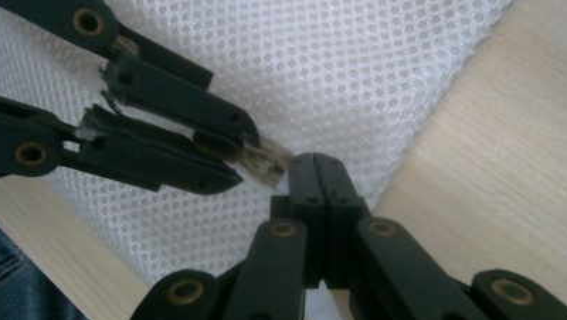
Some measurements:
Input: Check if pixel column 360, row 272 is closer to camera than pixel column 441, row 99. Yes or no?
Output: yes
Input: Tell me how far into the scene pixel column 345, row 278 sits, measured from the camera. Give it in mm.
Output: about 68 mm
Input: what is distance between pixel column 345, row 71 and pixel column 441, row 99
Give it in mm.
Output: about 34 mm
